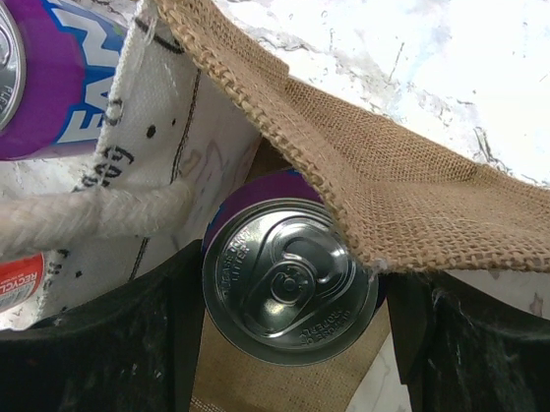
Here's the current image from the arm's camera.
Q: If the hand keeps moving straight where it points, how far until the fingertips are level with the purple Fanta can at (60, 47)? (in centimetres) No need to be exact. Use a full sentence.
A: The remaining forward travel before the fingers are even with the purple Fanta can at (60, 47) is 4 centimetres.
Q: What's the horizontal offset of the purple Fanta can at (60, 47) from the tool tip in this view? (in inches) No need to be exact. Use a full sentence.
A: The left-right offset of the purple Fanta can at (60, 47) with respect to the end effector is 3 inches left.
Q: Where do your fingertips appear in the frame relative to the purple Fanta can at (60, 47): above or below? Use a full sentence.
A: The fingertips appear below the purple Fanta can at (60, 47) in the frame.
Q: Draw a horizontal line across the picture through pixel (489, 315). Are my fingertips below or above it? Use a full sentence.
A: The fingertips appear above pixel (489, 315) in the picture.
